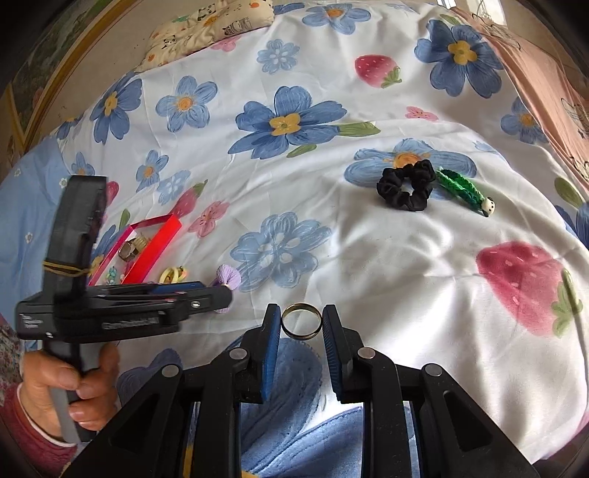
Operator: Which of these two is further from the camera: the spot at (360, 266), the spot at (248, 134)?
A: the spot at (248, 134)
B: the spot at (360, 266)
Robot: A
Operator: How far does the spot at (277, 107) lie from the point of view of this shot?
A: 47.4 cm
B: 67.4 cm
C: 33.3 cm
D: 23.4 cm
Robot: A
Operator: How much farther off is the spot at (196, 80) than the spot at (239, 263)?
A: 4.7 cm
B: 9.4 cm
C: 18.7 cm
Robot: C
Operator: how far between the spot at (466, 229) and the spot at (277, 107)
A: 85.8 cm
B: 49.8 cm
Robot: B
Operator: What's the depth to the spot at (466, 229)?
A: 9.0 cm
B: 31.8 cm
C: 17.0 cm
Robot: C
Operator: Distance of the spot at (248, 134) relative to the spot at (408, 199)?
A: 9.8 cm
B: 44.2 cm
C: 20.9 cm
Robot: B
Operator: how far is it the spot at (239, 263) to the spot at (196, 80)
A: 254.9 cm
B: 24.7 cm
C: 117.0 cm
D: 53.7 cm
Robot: D
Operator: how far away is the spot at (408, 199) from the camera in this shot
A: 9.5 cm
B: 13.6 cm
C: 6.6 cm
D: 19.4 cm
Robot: D
